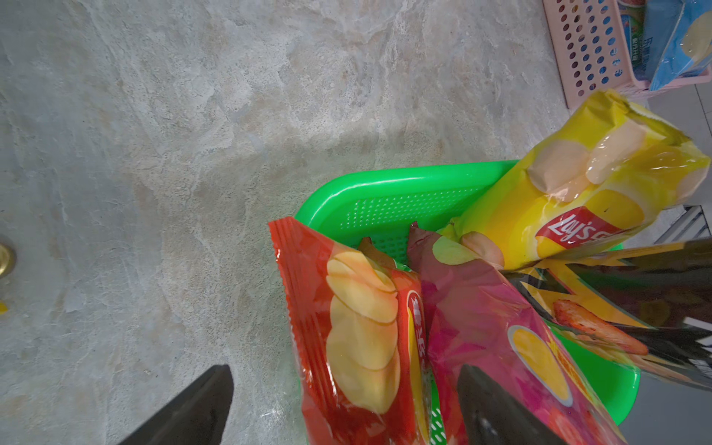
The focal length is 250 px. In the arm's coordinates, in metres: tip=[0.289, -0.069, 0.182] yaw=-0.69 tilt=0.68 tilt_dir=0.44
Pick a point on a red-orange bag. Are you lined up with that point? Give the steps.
Red-orange bag: pixel (354, 303)
Where the gripper would land, going straight down: (345, 372)
Error right in the picture ~ 0.004 m
Error up in the picture ~ 0.024 m
Picture right, in the arm's axes = (cos(yaw), sin(yaw)) = (cos(-0.69), sin(-0.69)) = (0.771, -0.637)
Picture up, in the arm's axes = (-sin(yaw), cos(yaw)) = (0.637, 0.771)
Move = error right * picture right + error up * picture up = 0.004 * (0.771, -0.637) + 0.024 * (0.637, 0.771) = (0.018, 0.016) m
Goal = tip + move = (0.289, -0.069) + (0.018, 0.016) = (0.307, -0.053) m
Length of the move = sqrt(0.018**2 + 0.016**2) = 0.024 m
Lined up (within 0.02 m)? 0.024 >= 0.02, so no
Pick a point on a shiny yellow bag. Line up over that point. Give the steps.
Shiny yellow bag: pixel (619, 165)
Where the gripper would land, going straight down: (345, 372)
Error right in the picture ~ 0.207 m
Error up in the picture ~ 0.105 m
Picture right, in the arm's axes = (cos(yaw), sin(yaw)) = (cos(-0.69), sin(-0.69)) = (0.771, -0.637)
Picture up, in the arm's axes = (-sin(yaw), cos(yaw)) = (0.637, 0.771)
Move = error right * picture right + error up * picture up = 0.207 * (0.771, -0.637) + 0.105 * (0.637, 0.771) = (0.226, -0.051) m
Goal = tip + move = (0.289, -0.069) + (0.226, -0.051) = (0.515, -0.120) m
Length of the move = sqrt(0.226**2 + (-0.051)**2) = 0.232 m
Lined up before the move (within 0.02 m)? 0.232 >= 0.02, so no
